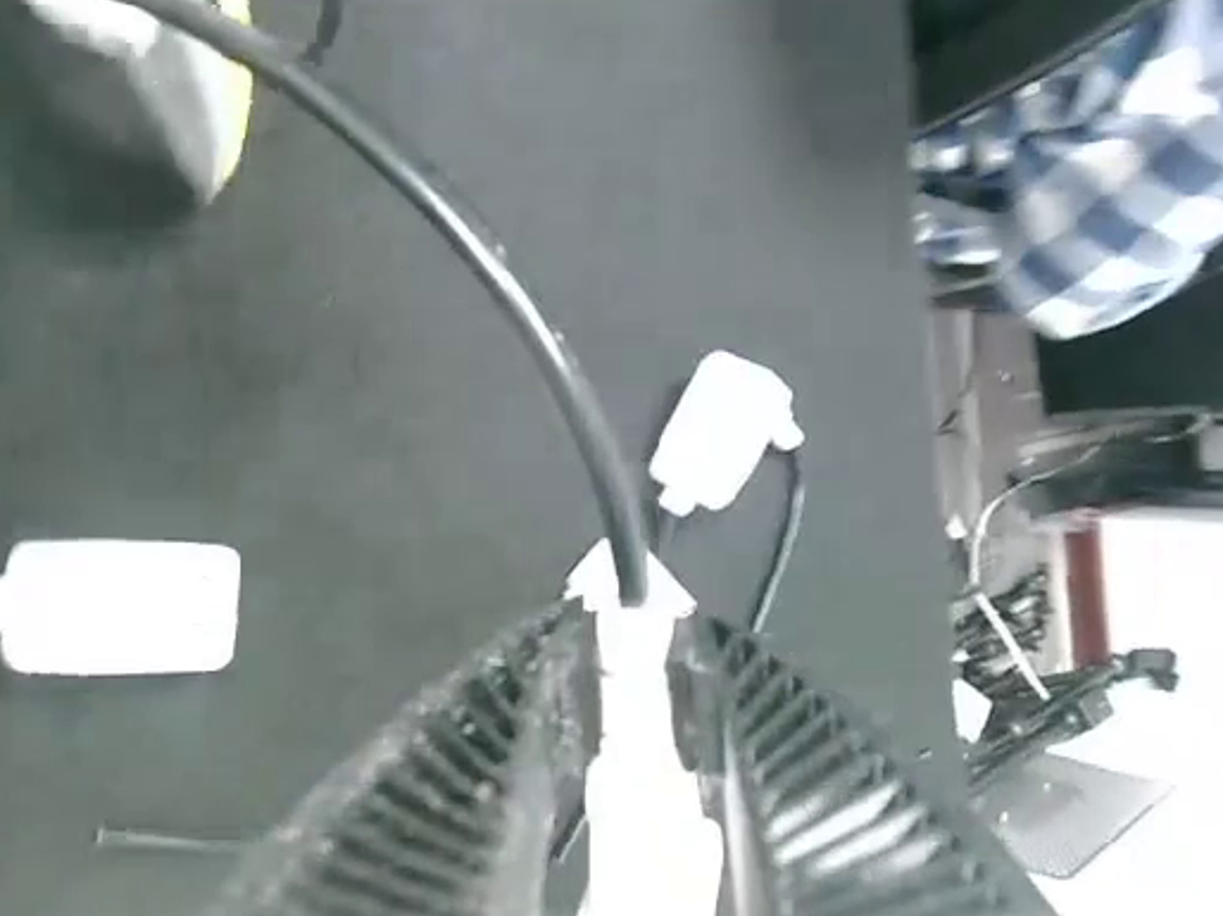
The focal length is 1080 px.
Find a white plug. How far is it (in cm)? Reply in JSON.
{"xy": [77, 605], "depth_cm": 26.5}
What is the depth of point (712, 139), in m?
0.405
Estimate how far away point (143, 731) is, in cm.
28.2
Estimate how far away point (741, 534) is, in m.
0.415
